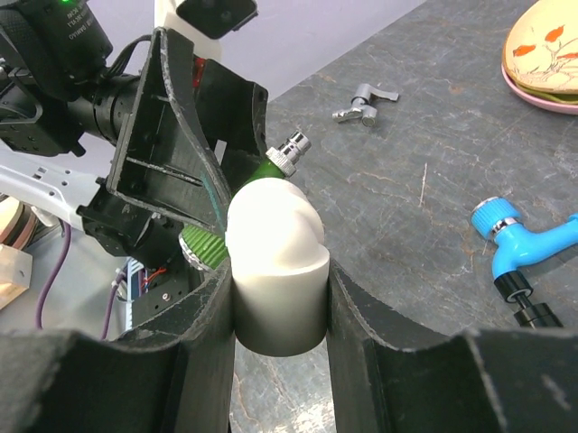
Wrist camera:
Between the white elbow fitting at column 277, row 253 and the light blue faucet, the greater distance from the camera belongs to the light blue faucet.
